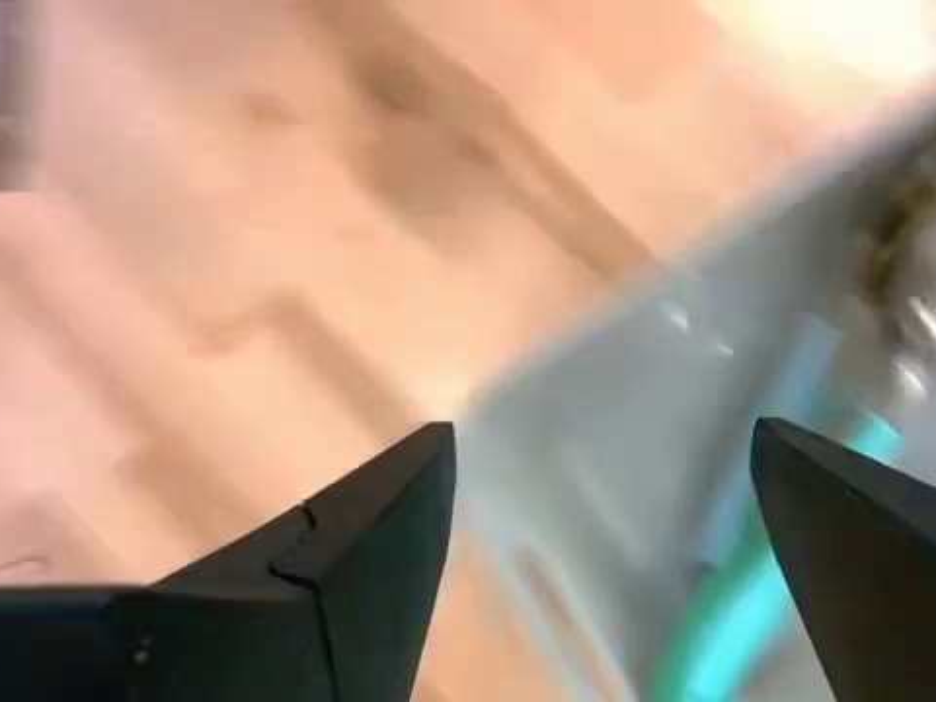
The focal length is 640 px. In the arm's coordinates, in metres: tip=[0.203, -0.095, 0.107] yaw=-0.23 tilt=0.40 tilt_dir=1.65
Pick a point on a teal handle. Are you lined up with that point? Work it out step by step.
Teal handle: at (738, 617)
Going straight down, the gripper lands at: (630, 404)
Gap right in the picture ≈ 0.034 m
Gap up in the picture ≈ -0.063 m
Picture right, in the arm's axes = (cos(yaw), sin(yaw)) = (cos(-0.23), sin(-0.23)) = (0.974, -0.228)
Picture up, in the arm's axes = (-sin(yaw), cos(yaw)) = (0.228, 0.974)
Move = gap right × picture right + gap up × picture up = 0.034 × (0.974, -0.228) + (-0.063) × (0.228, 0.974) = (0.019, -0.069) m
Target = tip + move = (0.203, -0.095) + (0.019, -0.069) = (0.222, -0.164) m
Distance to move = √(0.019² + (-0.069)²) = 0.072 m
Lined up (within 0.02 m)? 0.072 ≥ 0.02, so no
